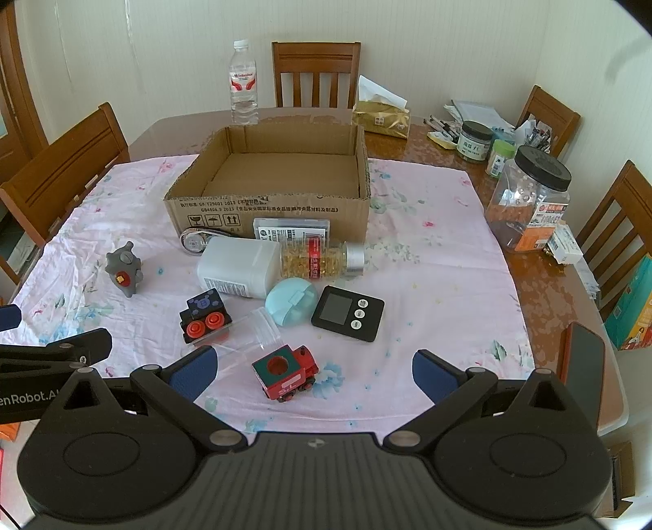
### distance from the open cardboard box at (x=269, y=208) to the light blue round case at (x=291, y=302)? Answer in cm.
Approx. 11.2 cm

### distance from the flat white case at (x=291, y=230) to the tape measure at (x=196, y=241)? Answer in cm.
Approx. 12.6 cm

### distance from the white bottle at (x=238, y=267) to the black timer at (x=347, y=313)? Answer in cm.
Approx. 12.4 cm

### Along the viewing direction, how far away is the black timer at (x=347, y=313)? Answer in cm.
Approx. 31.5 cm

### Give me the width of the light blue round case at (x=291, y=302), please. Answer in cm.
Approx. 5.7 cm

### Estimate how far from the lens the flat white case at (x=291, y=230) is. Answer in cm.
Approx. 34.2 cm

